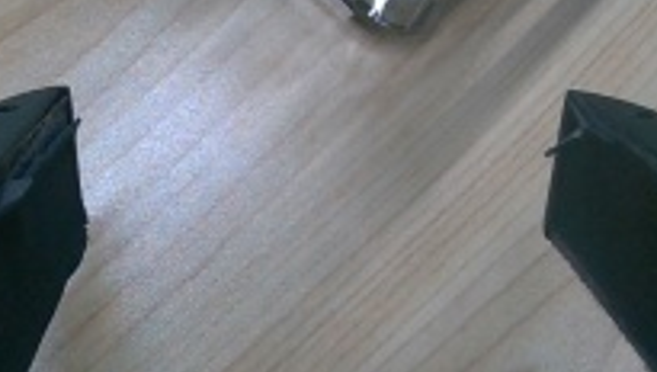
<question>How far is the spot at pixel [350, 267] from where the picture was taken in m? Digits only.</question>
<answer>0.130</answer>
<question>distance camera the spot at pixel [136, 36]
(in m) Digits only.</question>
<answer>0.134</answer>
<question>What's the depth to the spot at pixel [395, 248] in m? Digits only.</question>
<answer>0.133</answer>
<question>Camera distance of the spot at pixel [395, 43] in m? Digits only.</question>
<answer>0.146</answer>
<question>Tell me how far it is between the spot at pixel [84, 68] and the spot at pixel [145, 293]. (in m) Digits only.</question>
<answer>0.045</answer>
